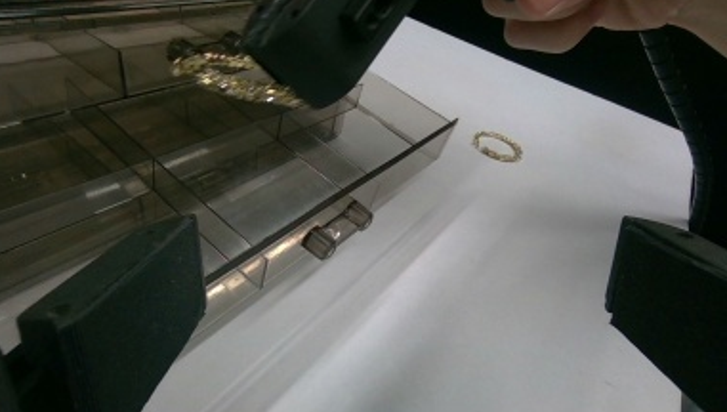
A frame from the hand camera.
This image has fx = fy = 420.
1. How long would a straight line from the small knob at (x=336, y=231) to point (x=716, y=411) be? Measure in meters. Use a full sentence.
A string stretched from the small knob at (x=336, y=231) to point (x=716, y=411) would measure 0.13 meters.
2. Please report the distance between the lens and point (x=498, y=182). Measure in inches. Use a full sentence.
Point (x=498, y=182) sits 13 inches from the camera.
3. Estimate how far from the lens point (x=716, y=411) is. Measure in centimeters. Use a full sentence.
The z-distance from the camera to point (x=716, y=411) is 6 centimeters.
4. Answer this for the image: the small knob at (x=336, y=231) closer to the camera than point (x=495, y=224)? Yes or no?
yes
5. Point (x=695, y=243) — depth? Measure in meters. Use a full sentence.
Relative to the camera, point (x=695, y=243) sits at a depth of 0.07 meters.
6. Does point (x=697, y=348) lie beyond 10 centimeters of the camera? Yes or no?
no
